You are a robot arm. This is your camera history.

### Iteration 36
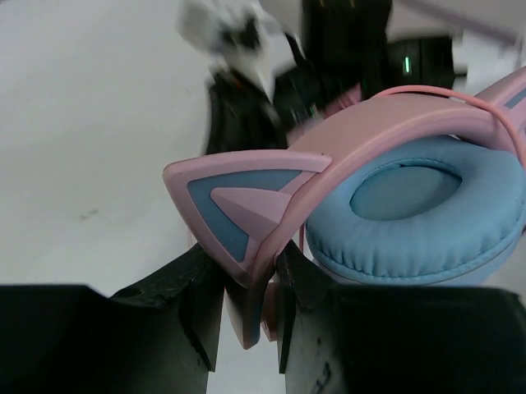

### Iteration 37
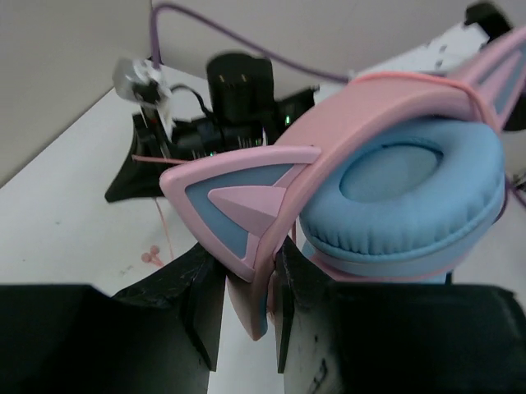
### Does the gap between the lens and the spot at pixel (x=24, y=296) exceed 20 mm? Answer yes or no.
yes

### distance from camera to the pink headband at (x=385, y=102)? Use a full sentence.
Looking through the camera, the pink headband at (x=385, y=102) is about 114 mm away.

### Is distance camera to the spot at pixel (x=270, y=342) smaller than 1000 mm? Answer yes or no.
yes

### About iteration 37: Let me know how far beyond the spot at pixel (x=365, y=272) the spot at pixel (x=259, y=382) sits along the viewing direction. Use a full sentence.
The depth gap between the spot at pixel (x=365, y=272) and the farther spot at pixel (x=259, y=382) is 368 mm.

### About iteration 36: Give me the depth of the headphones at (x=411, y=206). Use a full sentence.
The camera sees the headphones at (x=411, y=206) at a depth of 123 mm.

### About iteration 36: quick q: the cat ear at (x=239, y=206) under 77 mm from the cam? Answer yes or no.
no

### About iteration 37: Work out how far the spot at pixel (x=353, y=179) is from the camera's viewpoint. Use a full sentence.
Seen from the camera, the spot at pixel (x=353, y=179) lies at a depth of 135 mm.

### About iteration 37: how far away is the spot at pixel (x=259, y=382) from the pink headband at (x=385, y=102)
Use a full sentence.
Going straight from the pink headband at (x=385, y=102) to the spot at pixel (x=259, y=382) covers 490 mm.

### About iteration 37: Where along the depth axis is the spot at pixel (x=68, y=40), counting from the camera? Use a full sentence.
Seen from the camera, the spot at pixel (x=68, y=40) lies at a depth of 641 mm.

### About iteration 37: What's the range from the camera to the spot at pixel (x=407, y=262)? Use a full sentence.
The distance between the lens and the spot at pixel (x=407, y=262) is 113 mm.

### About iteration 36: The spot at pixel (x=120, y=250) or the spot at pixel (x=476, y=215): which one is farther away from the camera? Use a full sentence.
Between the spot at pixel (x=120, y=250) and the spot at pixel (x=476, y=215), the one lying at greater depth is the spot at pixel (x=120, y=250).

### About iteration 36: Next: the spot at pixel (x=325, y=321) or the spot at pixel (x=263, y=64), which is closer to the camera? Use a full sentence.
From the camera's viewpoint, the closer of the spot at pixel (x=325, y=321) and the spot at pixel (x=263, y=64) is the spot at pixel (x=325, y=321).

